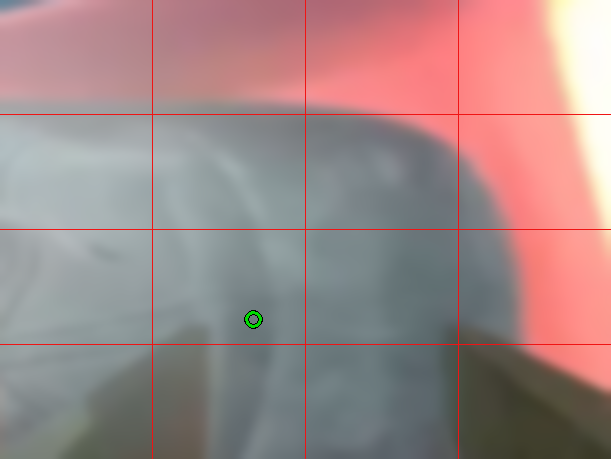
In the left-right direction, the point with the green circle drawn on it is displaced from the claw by 1.6 cm to the left.
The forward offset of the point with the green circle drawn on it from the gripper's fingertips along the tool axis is 5.8 cm.
